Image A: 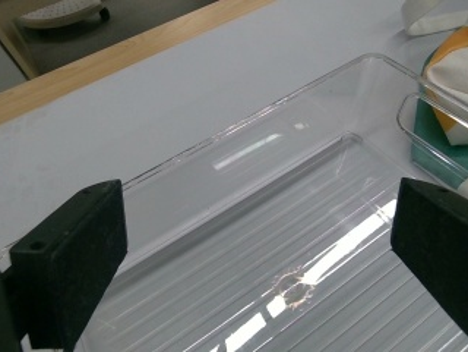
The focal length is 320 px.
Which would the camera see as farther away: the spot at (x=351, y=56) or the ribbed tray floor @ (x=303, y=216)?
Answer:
spot at (x=351, y=56)
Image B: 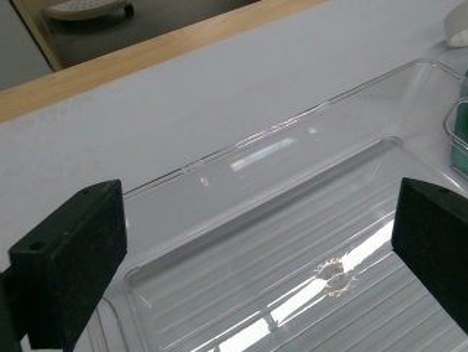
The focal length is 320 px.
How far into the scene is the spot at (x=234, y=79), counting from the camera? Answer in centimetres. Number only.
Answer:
34.7
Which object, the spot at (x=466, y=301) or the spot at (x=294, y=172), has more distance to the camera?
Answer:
spot at (x=294, y=172)
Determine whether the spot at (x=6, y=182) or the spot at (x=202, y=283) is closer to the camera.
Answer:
spot at (x=202, y=283)
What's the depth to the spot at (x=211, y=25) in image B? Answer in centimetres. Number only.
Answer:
45.6
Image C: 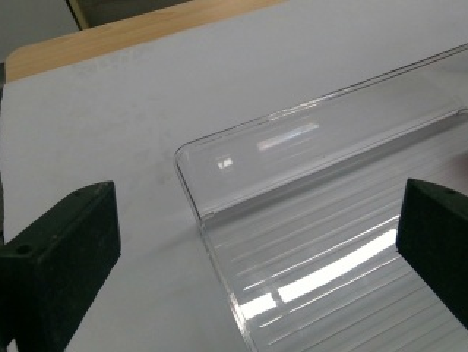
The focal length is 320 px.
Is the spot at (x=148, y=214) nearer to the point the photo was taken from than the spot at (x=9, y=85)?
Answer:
yes
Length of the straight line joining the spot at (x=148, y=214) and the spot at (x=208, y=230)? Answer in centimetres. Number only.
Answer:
4.7
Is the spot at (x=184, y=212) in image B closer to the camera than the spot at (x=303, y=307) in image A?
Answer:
no
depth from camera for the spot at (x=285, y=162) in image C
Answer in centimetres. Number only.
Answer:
25.2
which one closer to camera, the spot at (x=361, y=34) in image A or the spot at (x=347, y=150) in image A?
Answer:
spot at (x=347, y=150) in image A
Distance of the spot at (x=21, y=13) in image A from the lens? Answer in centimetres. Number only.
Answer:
114.5
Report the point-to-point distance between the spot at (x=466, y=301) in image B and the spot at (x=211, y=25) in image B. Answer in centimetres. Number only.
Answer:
46.2
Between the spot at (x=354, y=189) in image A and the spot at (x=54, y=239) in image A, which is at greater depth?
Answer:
spot at (x=354, y=189) in image A
